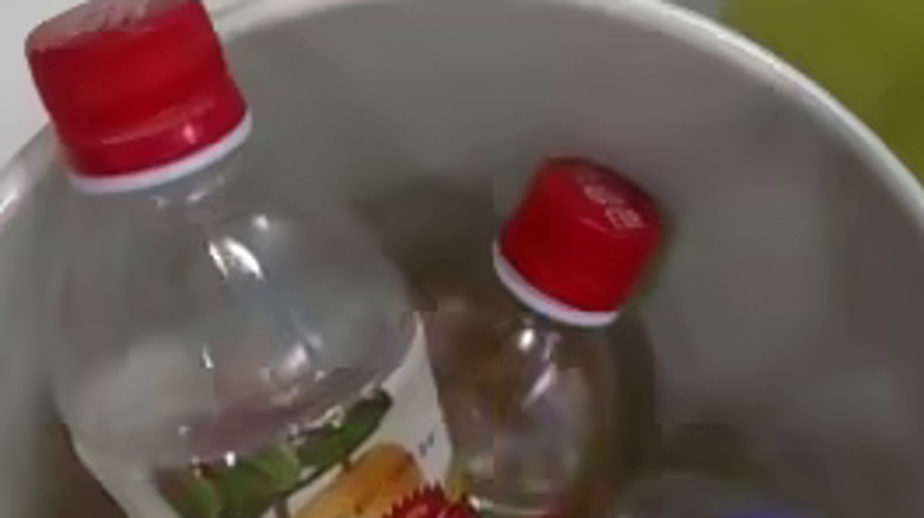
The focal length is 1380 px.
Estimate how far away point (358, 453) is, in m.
0.248
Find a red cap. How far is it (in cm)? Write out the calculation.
Pixel: (120, 85)
Endpoints: (50, 115), (222, 46)
Apparent size = √((222 − 50)² + (115 − 46)²) = 185 px
True size ≈ 3.1 cm
Depth = focal length × true size ÷ apparent size = 1380 × 3.1 ÷ 185 = 23.1 cm
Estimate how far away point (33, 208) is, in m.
0.242
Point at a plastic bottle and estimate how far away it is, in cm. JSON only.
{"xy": [285, 435], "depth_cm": 23.9}
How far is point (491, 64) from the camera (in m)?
0.293
